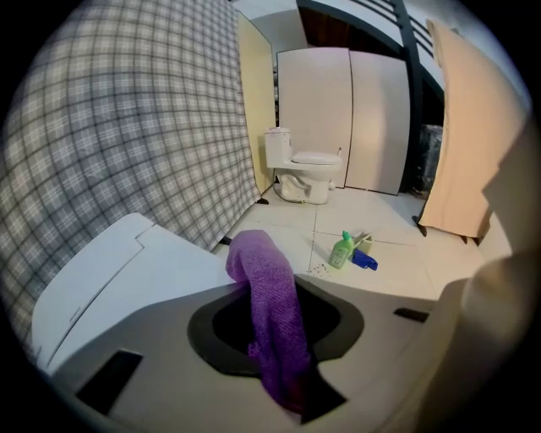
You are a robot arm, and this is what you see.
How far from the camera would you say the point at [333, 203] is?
44.5in
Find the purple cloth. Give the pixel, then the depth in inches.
[272, 314], 2.8in
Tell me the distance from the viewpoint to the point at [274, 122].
51.2in
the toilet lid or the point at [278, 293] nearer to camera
the point at [278, 293]
